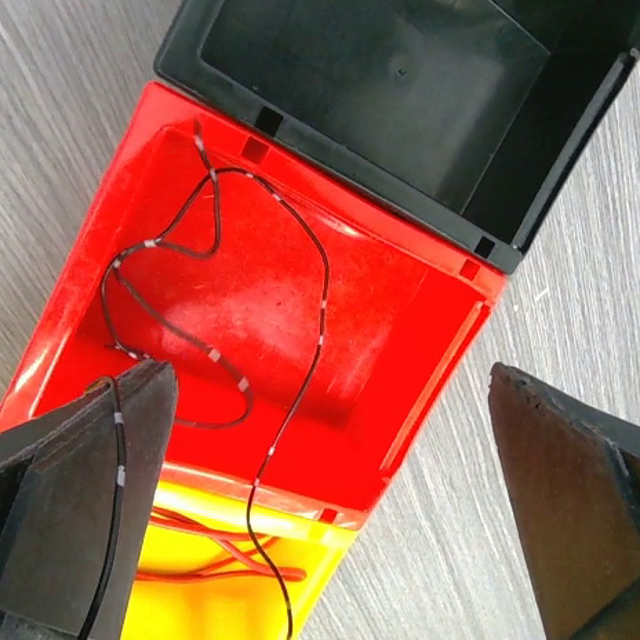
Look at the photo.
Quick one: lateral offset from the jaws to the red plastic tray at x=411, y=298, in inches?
right 1.6
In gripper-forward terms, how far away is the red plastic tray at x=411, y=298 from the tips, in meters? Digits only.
0.103
